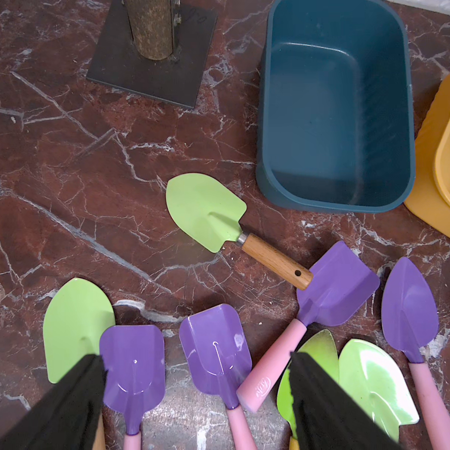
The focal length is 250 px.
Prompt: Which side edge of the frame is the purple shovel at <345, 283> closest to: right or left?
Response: right

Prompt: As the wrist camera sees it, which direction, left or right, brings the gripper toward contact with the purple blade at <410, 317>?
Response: right

